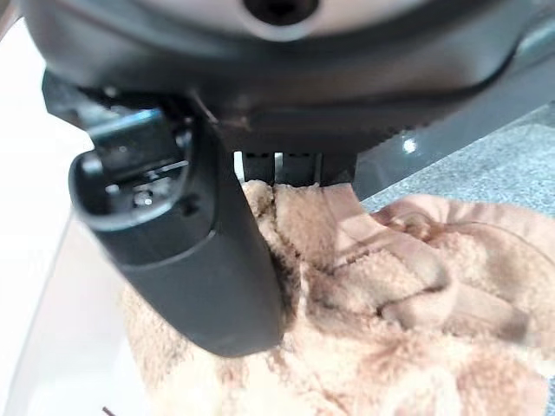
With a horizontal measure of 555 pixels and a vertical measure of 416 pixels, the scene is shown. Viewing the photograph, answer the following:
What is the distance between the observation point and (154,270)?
6.8 cm

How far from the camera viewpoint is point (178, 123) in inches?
2.37

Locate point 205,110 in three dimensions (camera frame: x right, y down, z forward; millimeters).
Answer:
(-16, -24, 59)

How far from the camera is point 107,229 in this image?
0.190 feet

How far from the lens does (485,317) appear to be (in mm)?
101

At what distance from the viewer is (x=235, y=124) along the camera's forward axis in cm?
6.3

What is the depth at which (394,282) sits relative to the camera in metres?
0.100

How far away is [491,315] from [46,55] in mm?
154

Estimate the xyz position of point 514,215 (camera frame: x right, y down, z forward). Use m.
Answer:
(0.100, 0.000, 0.109)

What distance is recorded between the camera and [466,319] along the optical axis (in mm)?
100

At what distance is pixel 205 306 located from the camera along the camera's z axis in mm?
81

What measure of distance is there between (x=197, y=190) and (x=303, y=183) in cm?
5.9

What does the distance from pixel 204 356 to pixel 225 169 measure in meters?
0.078

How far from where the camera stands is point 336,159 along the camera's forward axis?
0.102 m

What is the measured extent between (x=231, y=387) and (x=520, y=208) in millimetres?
142

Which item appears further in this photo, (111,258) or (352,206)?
(352,206)

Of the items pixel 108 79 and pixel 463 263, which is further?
pixel 463 263

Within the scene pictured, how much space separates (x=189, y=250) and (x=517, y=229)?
0.126m

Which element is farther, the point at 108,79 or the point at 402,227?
the point at 402,227

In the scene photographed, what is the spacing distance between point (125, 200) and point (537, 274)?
145 millimetres

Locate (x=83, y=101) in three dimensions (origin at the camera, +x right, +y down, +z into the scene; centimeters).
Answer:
(-4.1, -2.4, 5.5)
